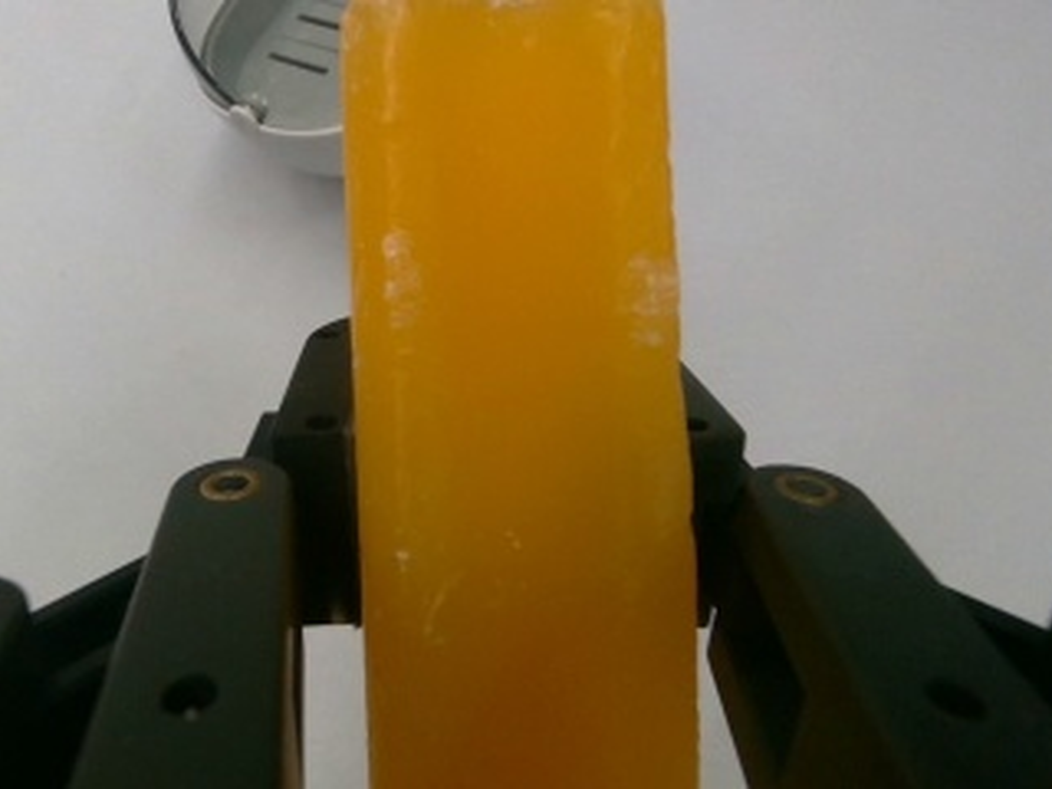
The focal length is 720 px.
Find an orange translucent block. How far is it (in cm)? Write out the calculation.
Pixel: (524, 471)
Edge pixels: (355, 400), (677, 387)
Span in the image = √((677 - 355)² + (400 - 387)²) = 322 px
Real span ≈ 3.4 cm
Distance from the camera = focal length · real span / span in the image = 720 · 3.4 / 322 = 7.6 cm
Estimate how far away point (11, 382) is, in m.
0.237
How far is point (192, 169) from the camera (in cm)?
25.1
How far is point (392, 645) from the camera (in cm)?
7.4
